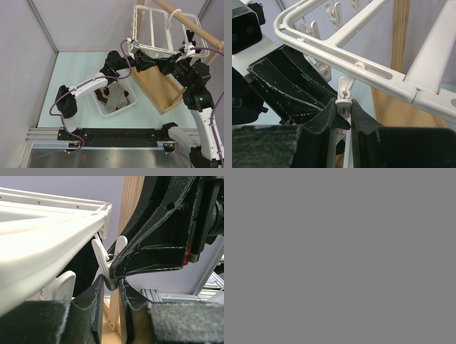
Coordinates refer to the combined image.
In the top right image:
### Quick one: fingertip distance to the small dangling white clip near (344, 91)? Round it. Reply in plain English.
Straight-line range from the fingertips to the small dangling white clip near (344, 91): 2 cm.

